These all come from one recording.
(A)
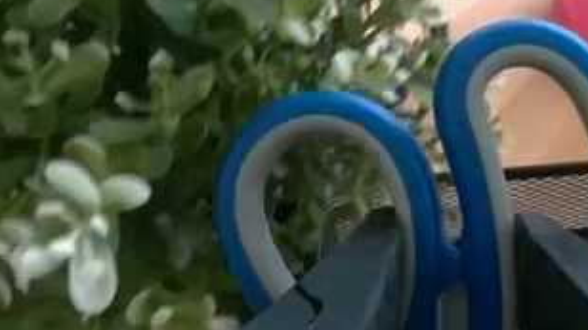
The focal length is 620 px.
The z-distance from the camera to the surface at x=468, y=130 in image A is 9.2 centimeters.
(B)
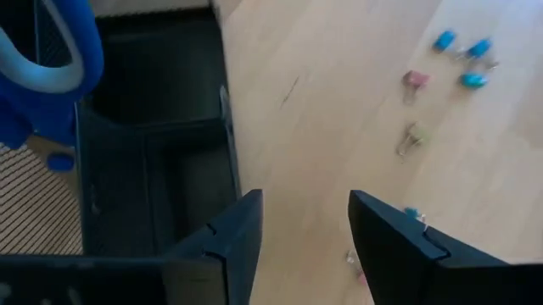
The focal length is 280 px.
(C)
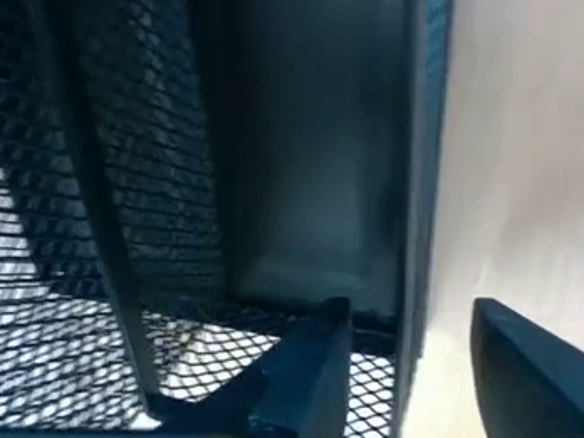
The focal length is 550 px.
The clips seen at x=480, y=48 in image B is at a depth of 22.6 centimeters.
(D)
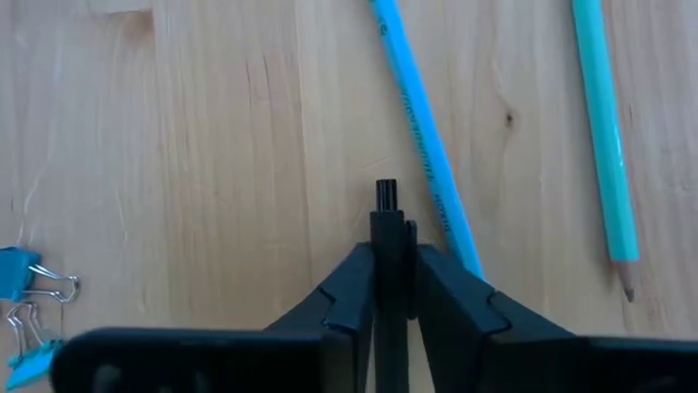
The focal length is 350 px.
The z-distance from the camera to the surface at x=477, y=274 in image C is 11.4 centimeters.
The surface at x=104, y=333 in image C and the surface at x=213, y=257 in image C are 5.4 centimeters apart.
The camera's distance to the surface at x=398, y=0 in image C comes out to 10.1 centimeters.
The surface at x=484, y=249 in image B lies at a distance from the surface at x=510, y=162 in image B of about 7.2 centimeters.
